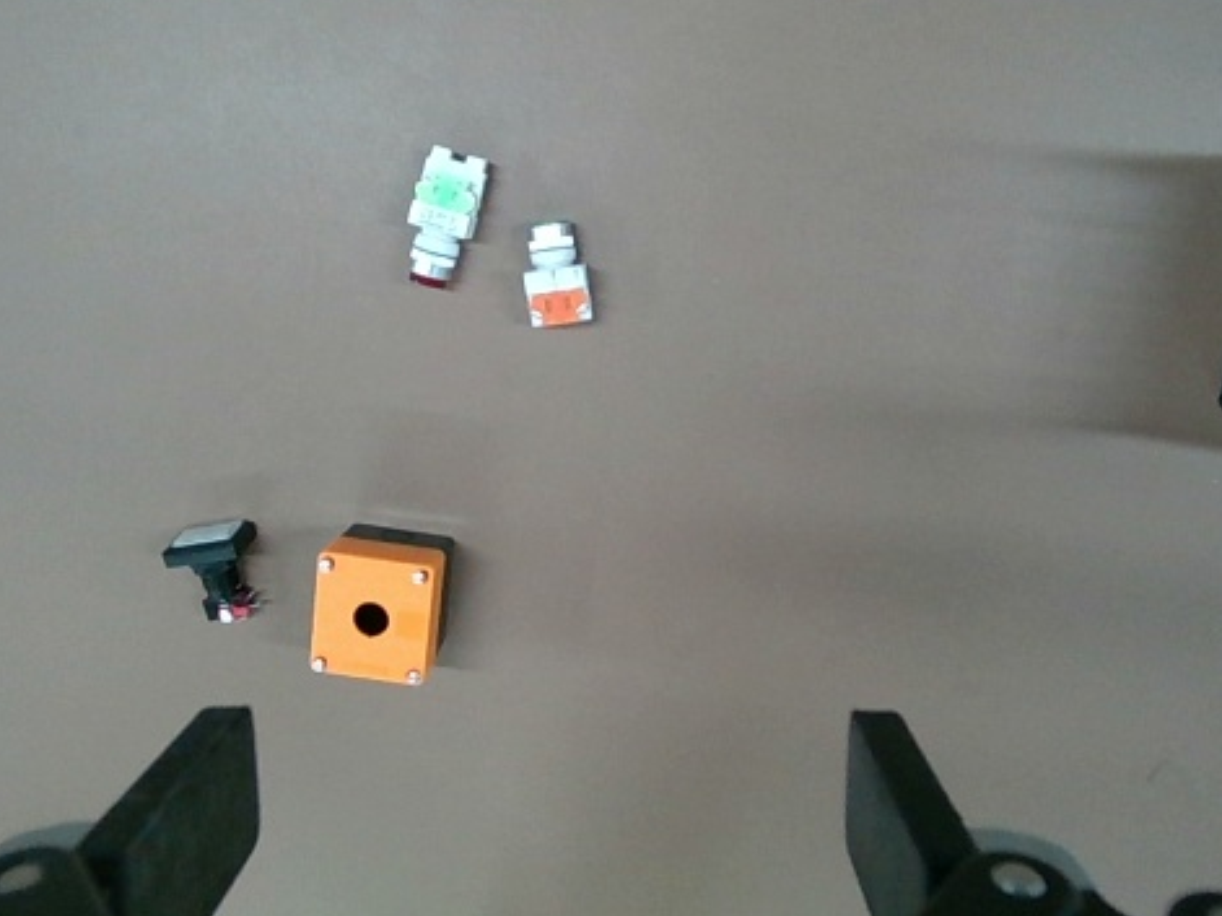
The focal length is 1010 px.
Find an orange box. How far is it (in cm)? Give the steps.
Pixel: (380, 595)
Opposite edges: (316, 596), (445, 610)
Apparent span = sqrt((445 - 316)**2 + (610 - 596)**2) = 130 px
Actual span ~ 7.8 cm
Depth = focal length * actual span / apparent span = 1010 * 7.8 / 130 = 60.6 cm
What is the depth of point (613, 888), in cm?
69.4
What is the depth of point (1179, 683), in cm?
65.5
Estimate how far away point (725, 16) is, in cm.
60.8
